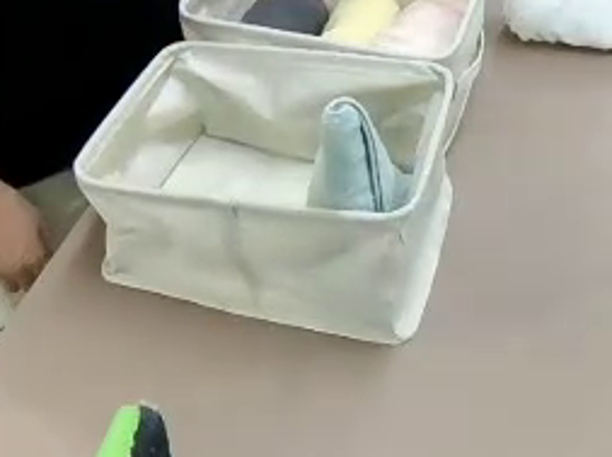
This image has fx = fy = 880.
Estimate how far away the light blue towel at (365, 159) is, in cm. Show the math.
True size ~ 6.6 cm
Opposite edges: (356, 212), (372, 124)
Size in the image = sqrt((372 - 356)**2 + (212 - 124)**2) = 89 px
Distance = focal length * true size / size in the image = 880 * 6.6 / 89 = 65.3 cm
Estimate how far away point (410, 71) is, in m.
0.776
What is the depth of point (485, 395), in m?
0.666
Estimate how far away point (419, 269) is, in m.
0.725
